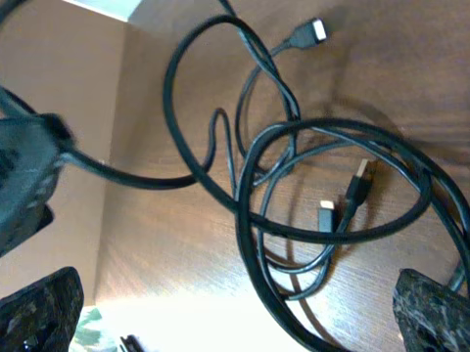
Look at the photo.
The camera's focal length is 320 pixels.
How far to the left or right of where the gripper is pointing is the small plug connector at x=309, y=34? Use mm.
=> right: 59
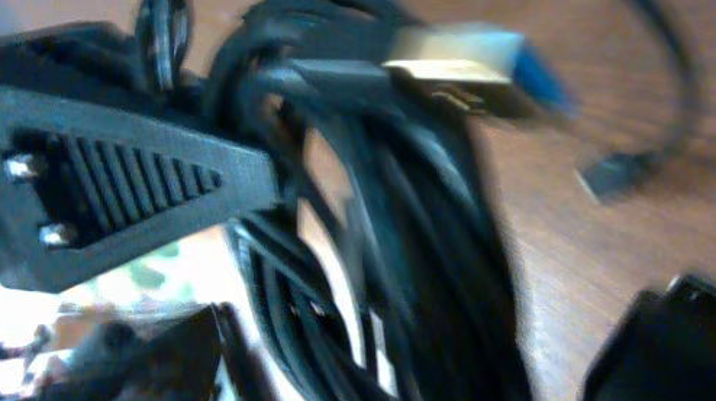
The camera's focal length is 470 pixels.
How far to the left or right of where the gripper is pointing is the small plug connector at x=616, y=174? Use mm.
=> right: 92
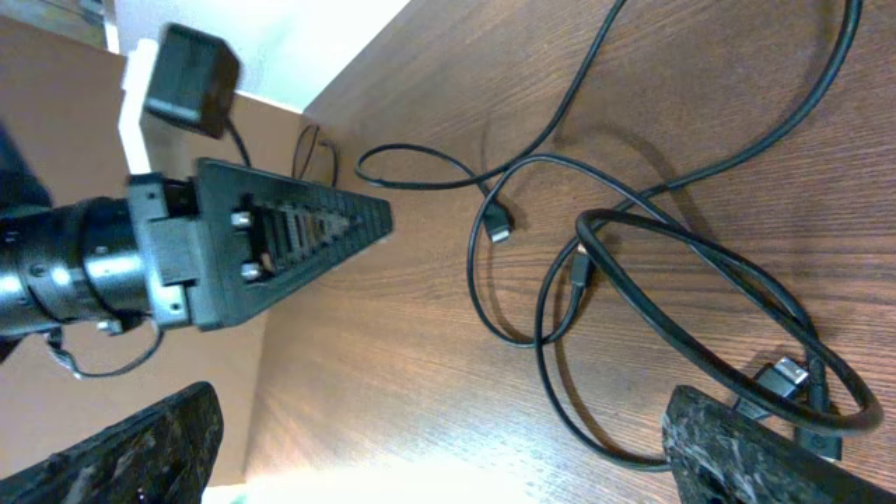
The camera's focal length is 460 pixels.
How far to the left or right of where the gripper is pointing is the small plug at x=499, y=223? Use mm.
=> right: 43
